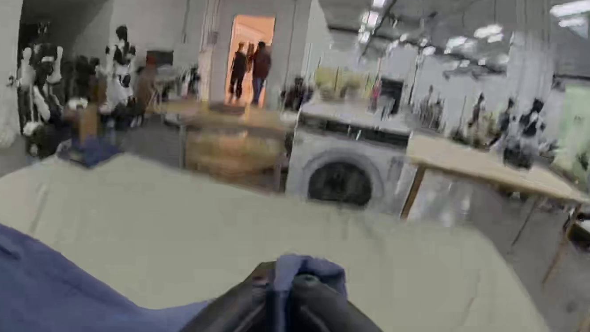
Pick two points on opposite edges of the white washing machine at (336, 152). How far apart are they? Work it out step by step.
True size ≈ 59.7 cm
Opposite edges: (293, 145), (407, 166)
Apparent size = √((407 - 293)² + (166 - 145)²) = 116 px
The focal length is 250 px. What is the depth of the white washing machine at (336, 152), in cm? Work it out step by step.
Depth = focal length · true size / apparent size = 250 · 59.7 / 116 = 128.7 cm
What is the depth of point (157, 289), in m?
0.447
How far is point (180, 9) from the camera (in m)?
5.205
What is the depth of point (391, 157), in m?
1.168
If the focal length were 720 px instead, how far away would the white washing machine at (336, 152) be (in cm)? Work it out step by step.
Depth = focal length · true size / apparent size = 720 · 59.7 / 116 = 370.6 cm
